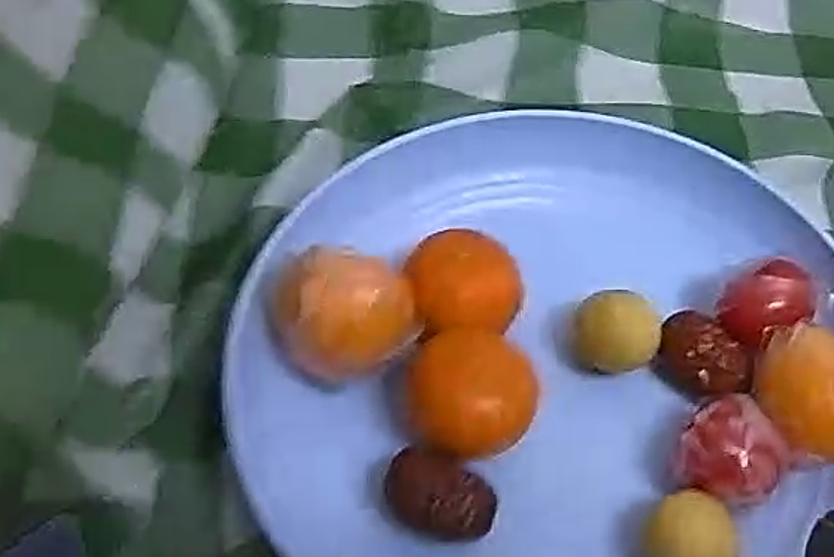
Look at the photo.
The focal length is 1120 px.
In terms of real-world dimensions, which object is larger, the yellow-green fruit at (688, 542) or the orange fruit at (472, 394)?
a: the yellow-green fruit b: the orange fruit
b: the orange fruit
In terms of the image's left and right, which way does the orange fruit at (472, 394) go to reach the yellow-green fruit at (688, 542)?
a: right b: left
a: right
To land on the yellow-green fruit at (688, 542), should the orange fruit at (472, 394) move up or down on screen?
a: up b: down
b: down
